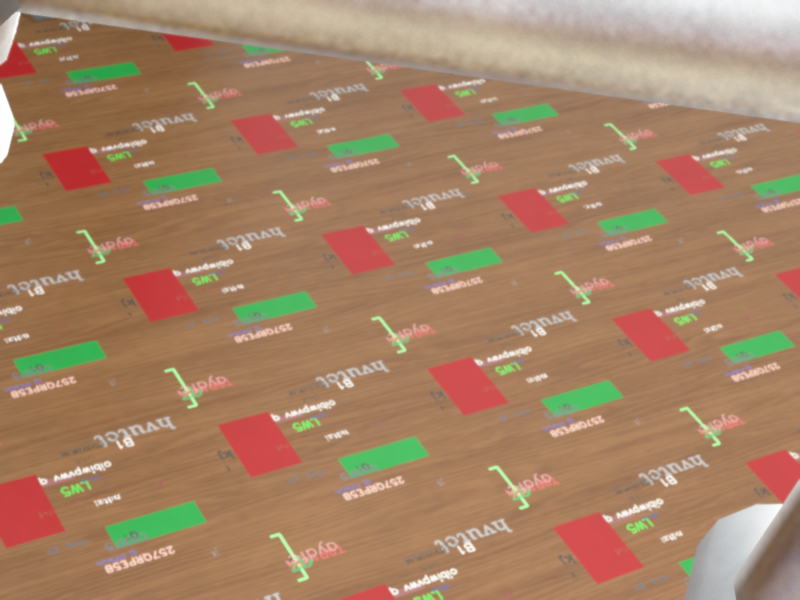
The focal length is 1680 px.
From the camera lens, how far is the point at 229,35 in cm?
63.2

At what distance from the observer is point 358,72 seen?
2.676 metres

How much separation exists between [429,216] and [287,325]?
335mm

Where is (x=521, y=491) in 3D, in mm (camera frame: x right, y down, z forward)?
(144, 228, 2002)

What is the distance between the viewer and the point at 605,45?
59.4 cm

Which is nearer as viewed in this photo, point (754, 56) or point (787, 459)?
point (754, 56)

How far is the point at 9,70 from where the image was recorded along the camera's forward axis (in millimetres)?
2530

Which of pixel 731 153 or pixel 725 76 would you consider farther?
pixel 731 153

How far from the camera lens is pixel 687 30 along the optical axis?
0.586 m

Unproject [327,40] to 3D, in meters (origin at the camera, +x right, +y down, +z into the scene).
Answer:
(-0.027, -0.095, 0.619)

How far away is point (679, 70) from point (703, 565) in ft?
1.090

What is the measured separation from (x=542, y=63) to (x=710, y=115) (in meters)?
2.189

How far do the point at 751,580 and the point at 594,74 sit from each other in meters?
0.292

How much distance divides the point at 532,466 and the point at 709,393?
0.983ft

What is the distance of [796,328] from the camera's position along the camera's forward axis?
233.0cm

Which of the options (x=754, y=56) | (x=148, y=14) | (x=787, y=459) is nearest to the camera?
(x=754, y=56)

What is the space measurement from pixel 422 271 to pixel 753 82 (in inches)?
67.38

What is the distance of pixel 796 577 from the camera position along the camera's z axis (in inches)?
29.68

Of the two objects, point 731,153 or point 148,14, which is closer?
point 148,14

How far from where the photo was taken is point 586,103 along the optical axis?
8.883 ft

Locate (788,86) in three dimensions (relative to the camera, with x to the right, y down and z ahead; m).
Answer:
(0.137, -0.075, 0.592)

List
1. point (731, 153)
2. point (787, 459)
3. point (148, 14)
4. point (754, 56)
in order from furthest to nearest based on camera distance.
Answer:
point (731, 153) > point (787, 459) > point (148, 14) > point (754, 56)

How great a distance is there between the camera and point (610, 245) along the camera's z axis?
7.926 feet
